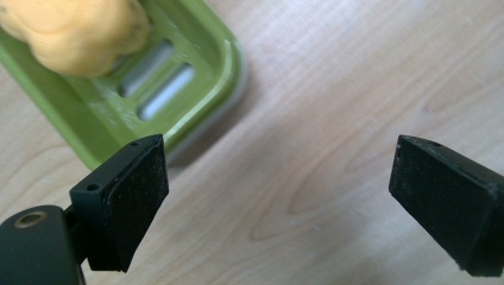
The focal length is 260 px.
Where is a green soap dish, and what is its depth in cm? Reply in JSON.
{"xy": [172, 86], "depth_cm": 14.4}
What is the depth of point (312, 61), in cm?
14.1
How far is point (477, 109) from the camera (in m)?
0.129
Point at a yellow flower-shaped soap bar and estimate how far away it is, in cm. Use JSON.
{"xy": [77, 32], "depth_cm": 11.1}
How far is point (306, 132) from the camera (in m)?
0.144
